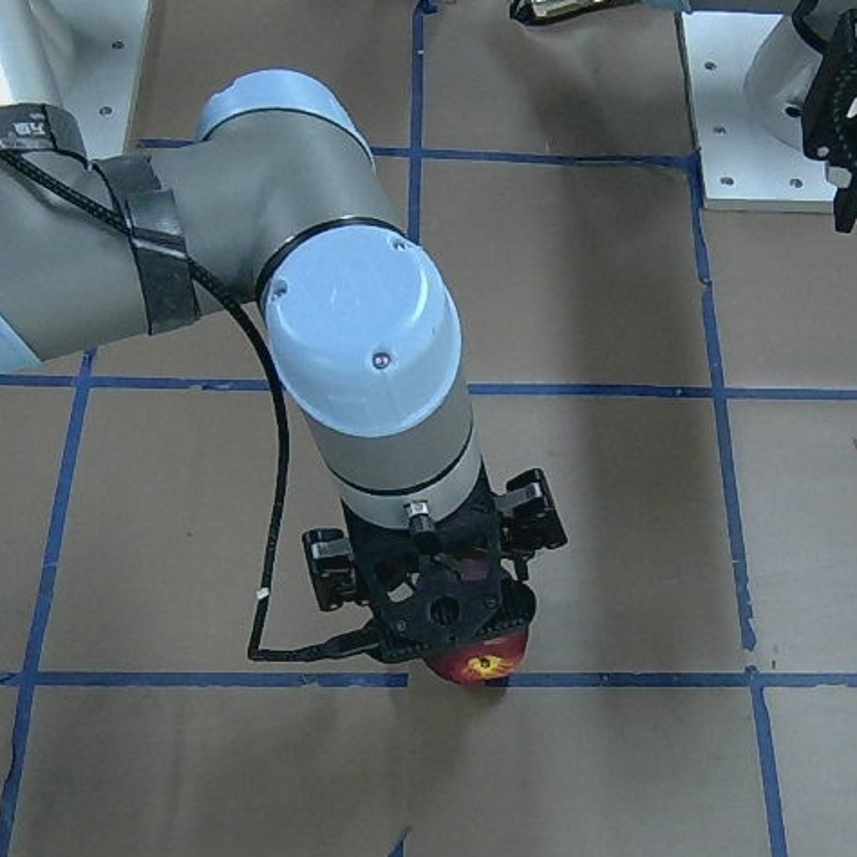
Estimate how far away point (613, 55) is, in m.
1.16
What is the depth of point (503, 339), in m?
1.00
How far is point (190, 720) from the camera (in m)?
0.83
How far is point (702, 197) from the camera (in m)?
1.08
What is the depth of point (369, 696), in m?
0.84
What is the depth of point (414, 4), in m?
1.18
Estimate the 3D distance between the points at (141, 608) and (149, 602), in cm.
0.6
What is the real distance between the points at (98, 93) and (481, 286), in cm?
38.6
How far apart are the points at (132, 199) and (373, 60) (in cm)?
65.9
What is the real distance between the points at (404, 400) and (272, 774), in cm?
38.6
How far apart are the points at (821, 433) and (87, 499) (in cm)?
55.1
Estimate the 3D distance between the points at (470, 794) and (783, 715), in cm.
21.9
